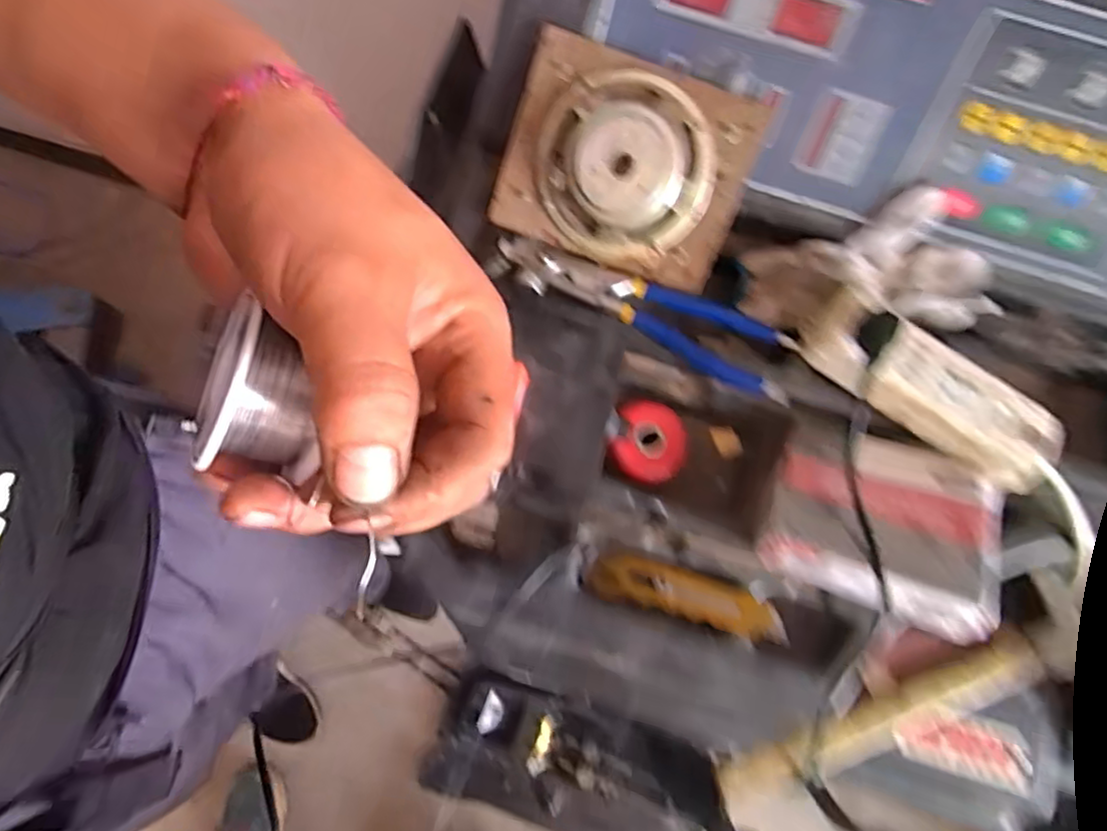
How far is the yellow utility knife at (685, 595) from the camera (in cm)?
47.6
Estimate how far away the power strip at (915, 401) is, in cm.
44.4
